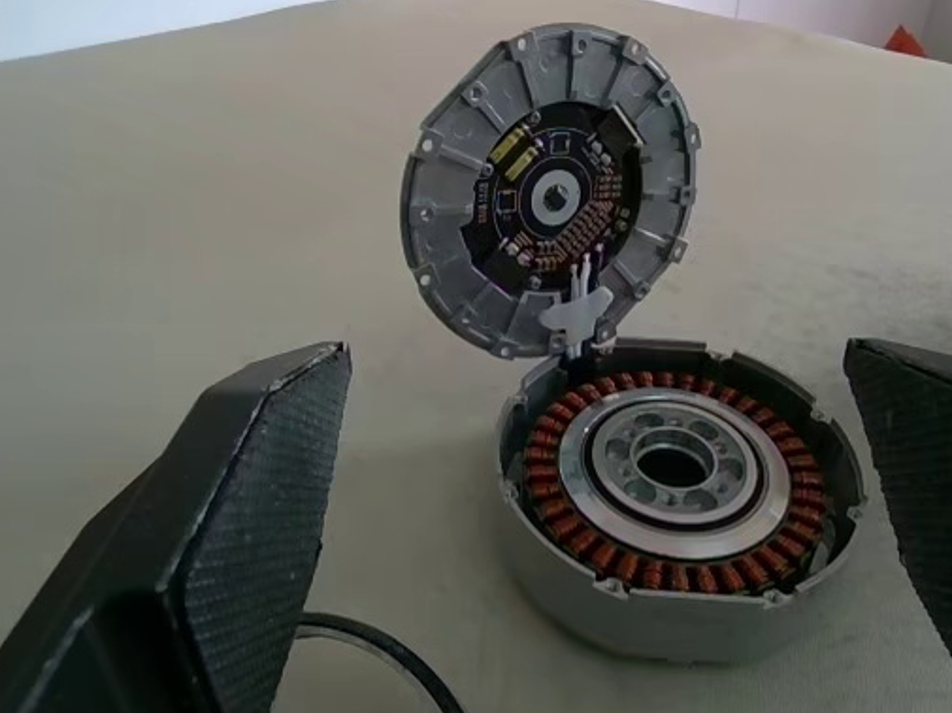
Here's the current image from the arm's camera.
the lid width across: 8.0 cm
camera-to-lid distance: 18.3 cm
